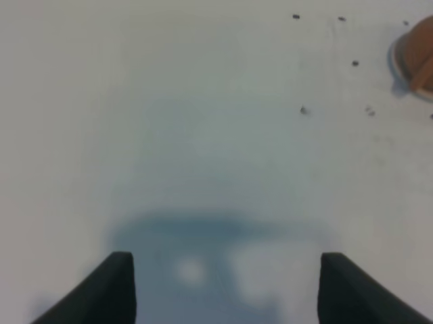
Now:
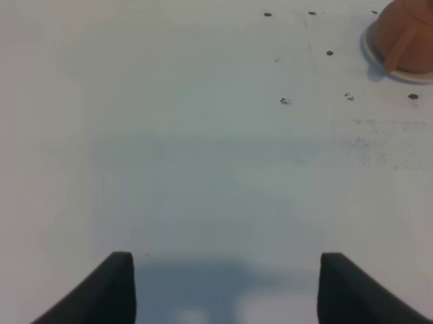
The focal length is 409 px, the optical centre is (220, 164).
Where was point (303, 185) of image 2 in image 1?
[314, 199]
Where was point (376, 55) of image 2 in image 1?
[402, 69]
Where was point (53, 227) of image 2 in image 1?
[67, 219]
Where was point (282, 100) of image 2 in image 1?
[301, 110]
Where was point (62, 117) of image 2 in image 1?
[83, 109]
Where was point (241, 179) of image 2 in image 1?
[253, 188]
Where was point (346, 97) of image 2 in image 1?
[366, 112]
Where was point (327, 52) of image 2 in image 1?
[353, 62]
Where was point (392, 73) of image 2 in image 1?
[417, 91]
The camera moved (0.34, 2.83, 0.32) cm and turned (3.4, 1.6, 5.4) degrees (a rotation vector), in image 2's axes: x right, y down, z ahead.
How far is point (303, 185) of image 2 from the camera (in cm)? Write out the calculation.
Match in image 1: (314, 199)
Lens distortion: small
Corrected for the turn = (314, 199) rotated by (-3.4, -1.6, -5.4) degrees = (307, 215)
Shift in y = 215 - 185 = 30 px
Pixels from centre = 215 - 164 = 51 px
Depth = (focal length · move down - pixels from centre · move ahead) / shift = (409 · 2.83 - 51 · 0.32) / 30 = (1157.47 - 16.32) / 30 = 1141.15 / 30 = 38.0 cm
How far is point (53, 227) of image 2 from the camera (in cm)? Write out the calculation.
Match in image 1: (67, 219)
Lens distortion: small
Corrected for the turn = (67, 219) rotated by (-3.4, -1.6, -5.4) degrees = (59, 260)
Shift in y = 260 - 227 = 33 px
Pixels from centre = 260 - 164 = 96 px
Depth = (focal length · move down - pixels from centre · move ahead) / shift = (409 · 2.83 - 96 · 0.32) / 33 = (1157.47 - 30.72) / 33 = 1126.75 / 33 = 34.1 cm
